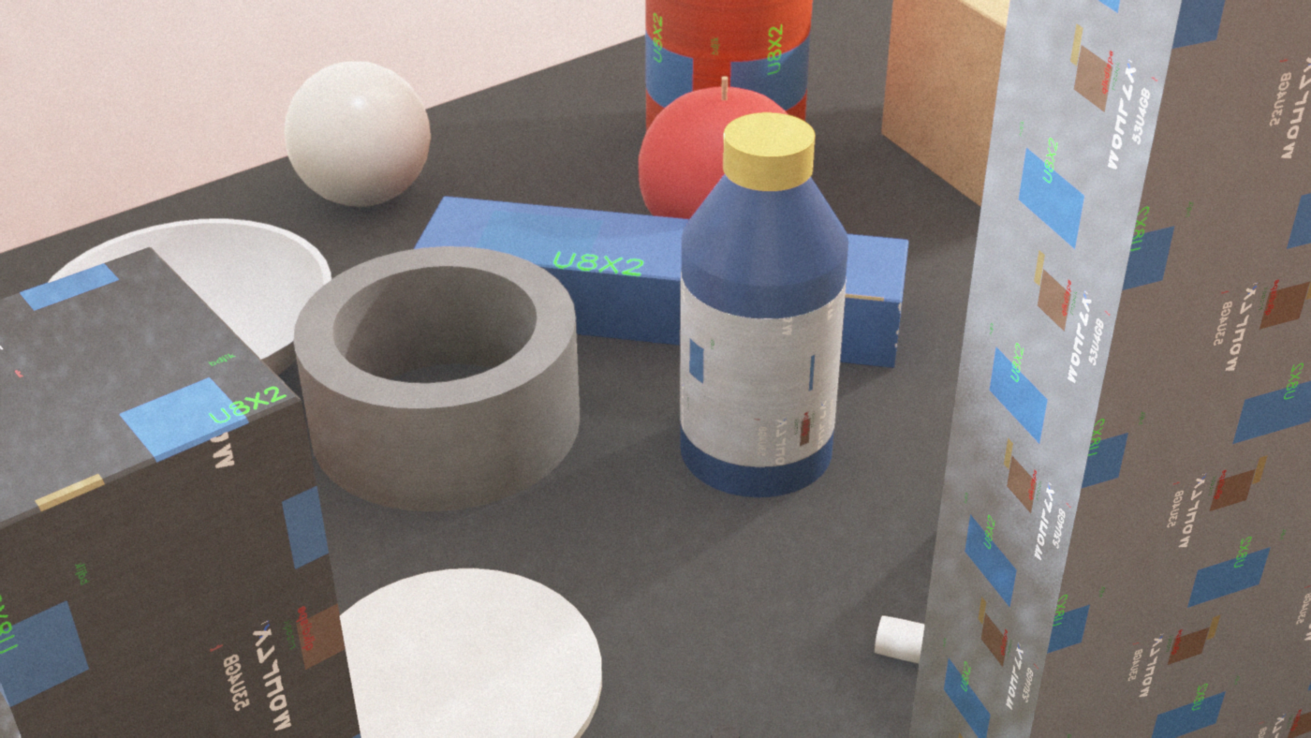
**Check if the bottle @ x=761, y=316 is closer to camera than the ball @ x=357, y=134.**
Yes

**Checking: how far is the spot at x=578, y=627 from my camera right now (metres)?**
~0.526 meters

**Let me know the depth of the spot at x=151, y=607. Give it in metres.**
~0.312 meters

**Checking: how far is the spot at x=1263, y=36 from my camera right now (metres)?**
~0.297 meters

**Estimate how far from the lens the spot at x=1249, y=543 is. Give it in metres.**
~0.392 meters

